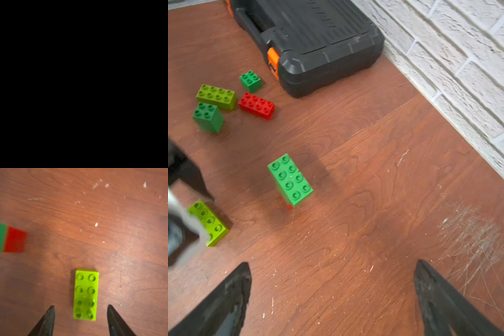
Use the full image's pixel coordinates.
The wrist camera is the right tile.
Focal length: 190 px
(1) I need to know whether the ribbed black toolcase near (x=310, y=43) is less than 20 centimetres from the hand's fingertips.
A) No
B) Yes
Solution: A
